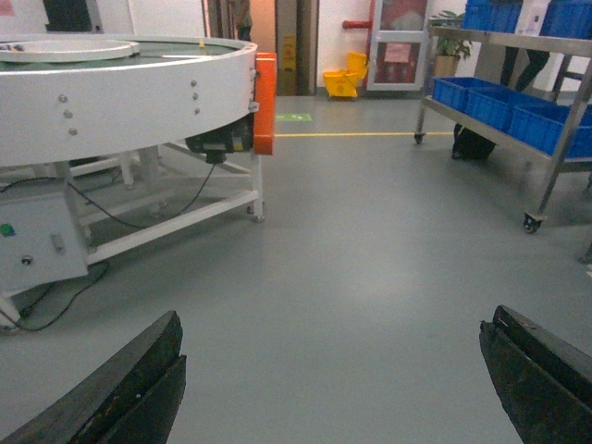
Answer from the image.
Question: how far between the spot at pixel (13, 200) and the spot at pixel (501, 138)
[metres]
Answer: 2.32 metres

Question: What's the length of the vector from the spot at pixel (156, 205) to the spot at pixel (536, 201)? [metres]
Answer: 1.97 metres

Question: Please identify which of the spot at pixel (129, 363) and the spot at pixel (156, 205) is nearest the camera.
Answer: The spot at pixel (129, 363)

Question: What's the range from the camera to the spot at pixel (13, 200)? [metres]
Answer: 1.13 metres

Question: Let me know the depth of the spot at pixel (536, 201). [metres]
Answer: 1.92 metres

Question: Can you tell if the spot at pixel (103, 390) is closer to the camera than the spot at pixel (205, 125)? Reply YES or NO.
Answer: YES

